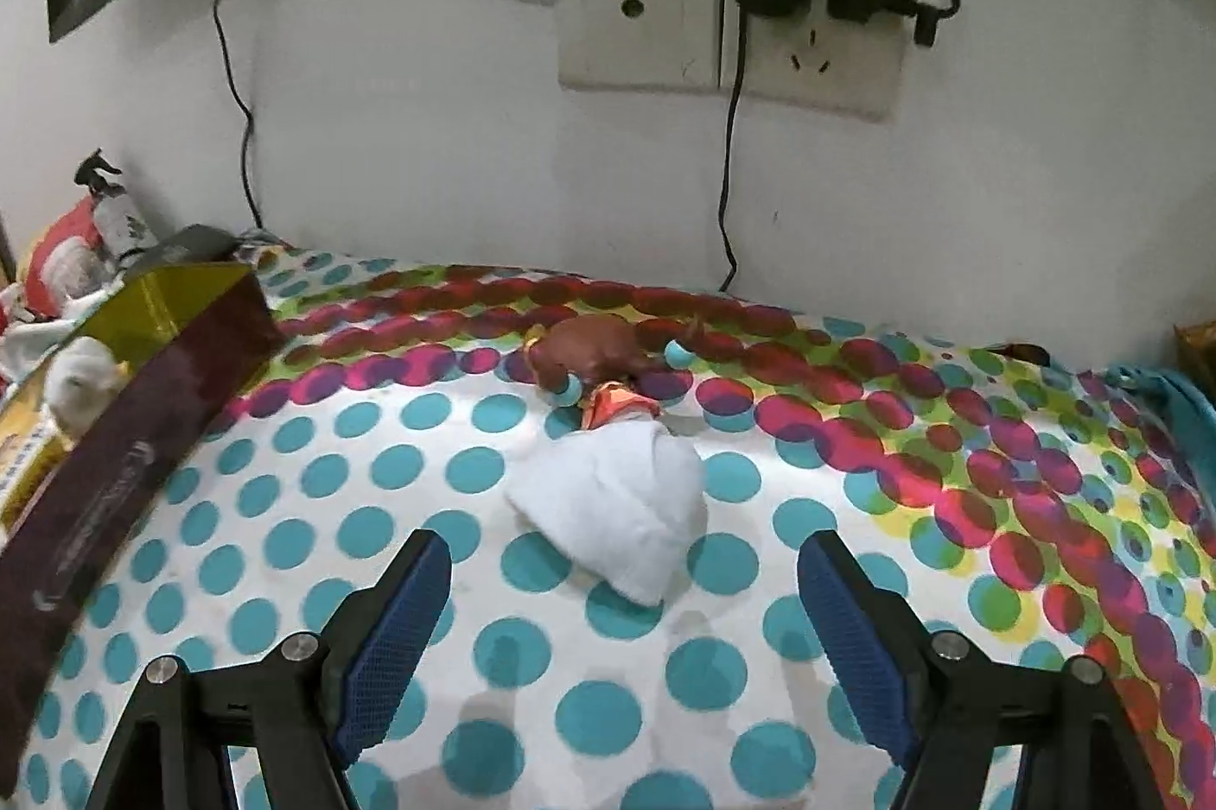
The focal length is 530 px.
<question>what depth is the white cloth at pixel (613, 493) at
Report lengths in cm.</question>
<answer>From the viewpoint of this photo, the white cloth at pixel (613, 493) is 14.4 centimeters away.</answer>
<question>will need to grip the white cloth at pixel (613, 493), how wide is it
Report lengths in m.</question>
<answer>The real-world width of the white cloth at pixel (613, 493) is close to 0.054 meters.</answer>
